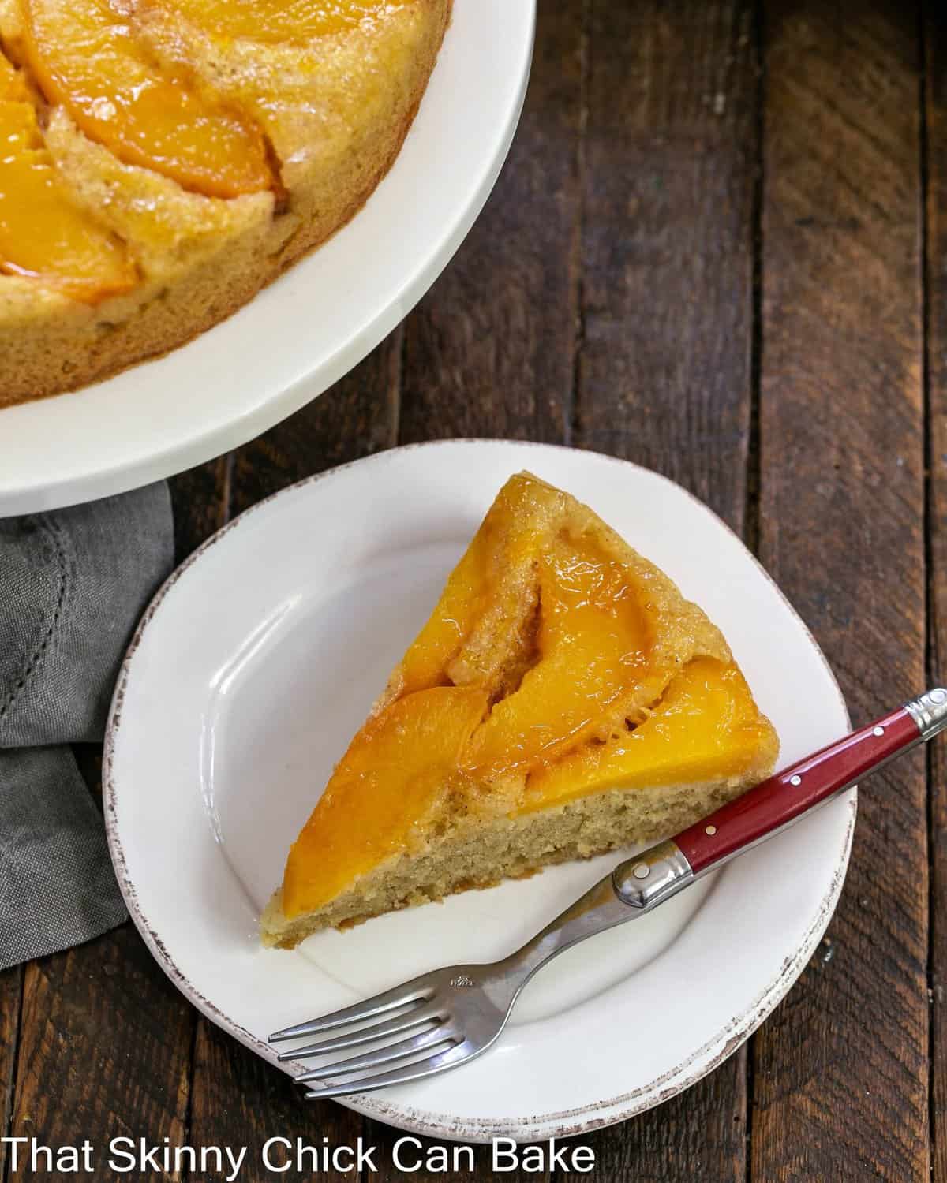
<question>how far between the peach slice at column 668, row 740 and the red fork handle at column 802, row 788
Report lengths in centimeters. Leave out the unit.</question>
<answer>4.1</answer>
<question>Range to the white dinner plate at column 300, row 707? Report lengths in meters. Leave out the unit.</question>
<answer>0.567</answer>
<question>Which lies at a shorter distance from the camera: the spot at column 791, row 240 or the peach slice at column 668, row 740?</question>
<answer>peach slice at column 668, row 740</answer>
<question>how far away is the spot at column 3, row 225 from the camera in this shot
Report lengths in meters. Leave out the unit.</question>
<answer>0.430</answer>
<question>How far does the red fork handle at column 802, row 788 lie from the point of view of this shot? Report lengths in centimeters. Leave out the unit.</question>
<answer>53.1</answer>
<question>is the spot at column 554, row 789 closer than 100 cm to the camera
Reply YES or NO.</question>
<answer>YES</answer>
